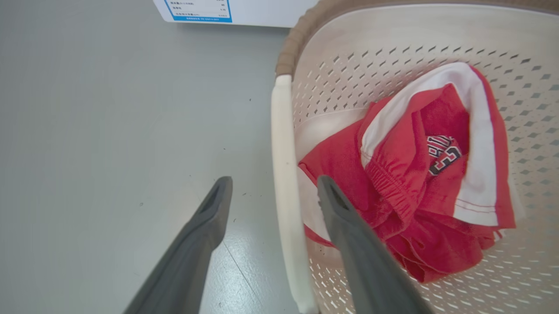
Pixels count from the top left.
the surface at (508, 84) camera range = 19.3 cm
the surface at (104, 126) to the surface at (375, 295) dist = 33.0 cm
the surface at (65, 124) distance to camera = 26.6 cm
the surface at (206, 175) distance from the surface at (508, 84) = 32.6 cm
